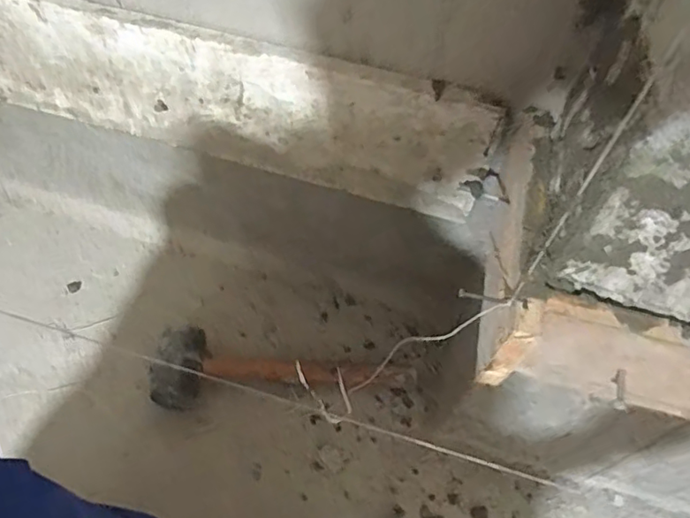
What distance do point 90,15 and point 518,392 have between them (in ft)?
1.79

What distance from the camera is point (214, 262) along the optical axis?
0.84 metres

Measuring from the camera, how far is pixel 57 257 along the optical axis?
85.0 centimetres

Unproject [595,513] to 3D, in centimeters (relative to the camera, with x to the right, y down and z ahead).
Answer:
(29.2, 29.6, 67.6)

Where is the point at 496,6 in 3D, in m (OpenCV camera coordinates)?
(0.114, -0.190, 0.435)

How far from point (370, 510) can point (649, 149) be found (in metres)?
0.53

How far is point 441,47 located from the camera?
18.68 inches

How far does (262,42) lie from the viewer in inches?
20.29

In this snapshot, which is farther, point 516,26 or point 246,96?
point 246,96

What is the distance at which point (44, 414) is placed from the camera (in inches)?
27.56

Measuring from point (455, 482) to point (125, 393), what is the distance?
1.380 ft

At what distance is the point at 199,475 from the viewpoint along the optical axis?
0.68 metres

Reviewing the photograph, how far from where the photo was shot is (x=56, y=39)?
57.2 cm

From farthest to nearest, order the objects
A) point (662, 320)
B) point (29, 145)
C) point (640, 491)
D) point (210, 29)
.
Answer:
point (29, 145) → point (640, 491) → point (210, 29) → point (662, 320)

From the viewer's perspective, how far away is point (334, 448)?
70.3 centimetres

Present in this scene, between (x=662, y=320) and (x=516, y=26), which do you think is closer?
(x=662, y=320)

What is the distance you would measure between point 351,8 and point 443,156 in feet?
0.52

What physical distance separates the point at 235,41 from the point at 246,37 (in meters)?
0.01

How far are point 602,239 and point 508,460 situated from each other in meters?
0.42

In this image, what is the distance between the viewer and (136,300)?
2.606 ft

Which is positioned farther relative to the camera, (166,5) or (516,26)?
(166,5)

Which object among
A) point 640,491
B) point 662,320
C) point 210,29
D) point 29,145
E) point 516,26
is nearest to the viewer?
point 662,320

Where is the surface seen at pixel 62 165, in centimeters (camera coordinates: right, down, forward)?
(-40.3, -13.3, 80.7)
